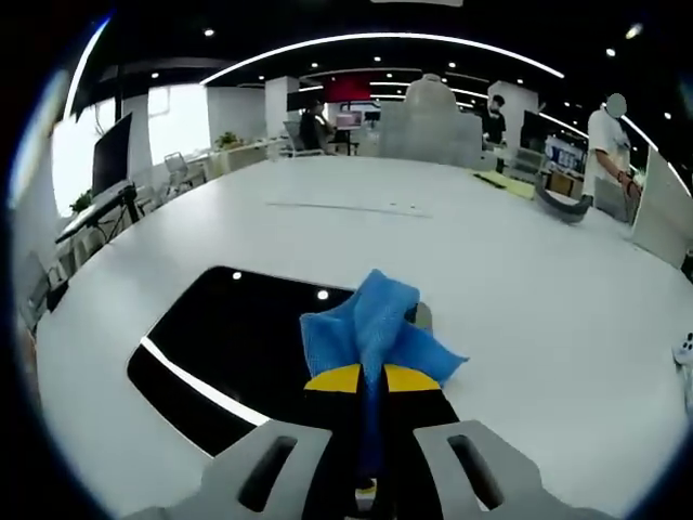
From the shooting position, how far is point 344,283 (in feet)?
0.68

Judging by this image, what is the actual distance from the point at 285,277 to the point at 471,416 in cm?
18.6

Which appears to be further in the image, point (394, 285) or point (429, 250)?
point (429, 250)

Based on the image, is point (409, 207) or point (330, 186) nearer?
point (409, 207)

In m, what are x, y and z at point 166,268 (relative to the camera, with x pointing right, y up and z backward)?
(-0.261, -0.002, -0.222)

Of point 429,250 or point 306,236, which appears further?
point 306,236

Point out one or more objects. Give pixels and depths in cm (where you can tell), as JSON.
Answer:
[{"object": "yellow sheet", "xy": [509, 184], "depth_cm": 61.4}, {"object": "blue cloth", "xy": [370, 330], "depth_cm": 12.3}, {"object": "mirror", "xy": [233, 347]}]

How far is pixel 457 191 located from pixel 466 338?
0.42m

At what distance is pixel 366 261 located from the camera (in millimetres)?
235

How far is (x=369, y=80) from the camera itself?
2.06m

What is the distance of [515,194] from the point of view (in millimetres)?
530

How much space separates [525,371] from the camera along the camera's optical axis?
0.12 metres

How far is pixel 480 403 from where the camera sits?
4.28 inches

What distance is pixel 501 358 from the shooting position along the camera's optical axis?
0.13 m

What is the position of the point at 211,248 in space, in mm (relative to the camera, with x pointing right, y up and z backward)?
(-202, 24, -260)

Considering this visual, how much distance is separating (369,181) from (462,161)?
1.906 ft

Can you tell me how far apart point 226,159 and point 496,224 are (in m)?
3.73

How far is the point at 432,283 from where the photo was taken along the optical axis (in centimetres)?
20.7
